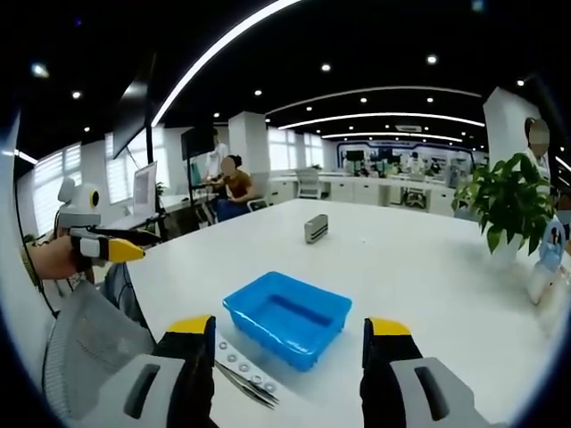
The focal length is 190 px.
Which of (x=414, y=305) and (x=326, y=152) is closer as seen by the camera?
(x=414, y=305)

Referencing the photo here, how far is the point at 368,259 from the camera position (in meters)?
0.46

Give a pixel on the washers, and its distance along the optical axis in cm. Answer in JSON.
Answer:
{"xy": [243, 367], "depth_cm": 19.9}

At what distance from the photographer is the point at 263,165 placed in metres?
4.04

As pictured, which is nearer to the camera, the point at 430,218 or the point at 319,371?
the point at 319,371

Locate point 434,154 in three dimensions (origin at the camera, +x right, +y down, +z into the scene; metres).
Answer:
(4.252, -2.093, 3.932)

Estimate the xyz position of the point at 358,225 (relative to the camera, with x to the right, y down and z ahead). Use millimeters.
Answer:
(285, -7, 730)

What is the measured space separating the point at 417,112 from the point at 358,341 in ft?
17.82

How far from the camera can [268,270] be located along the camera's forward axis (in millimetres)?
454

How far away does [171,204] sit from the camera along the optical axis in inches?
73.39

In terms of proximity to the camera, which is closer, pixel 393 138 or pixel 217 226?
pixel 217 226

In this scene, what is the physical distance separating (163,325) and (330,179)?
2951 millimetres

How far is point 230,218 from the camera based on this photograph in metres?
2.01

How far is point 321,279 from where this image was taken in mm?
401

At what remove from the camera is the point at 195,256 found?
545mm

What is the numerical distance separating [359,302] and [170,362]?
0.32m

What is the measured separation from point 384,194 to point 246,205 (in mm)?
2162

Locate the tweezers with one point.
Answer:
(248,388)

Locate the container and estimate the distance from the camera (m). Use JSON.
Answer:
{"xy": [268, 341], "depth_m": 0.215}

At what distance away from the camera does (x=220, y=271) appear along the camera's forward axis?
0.46m
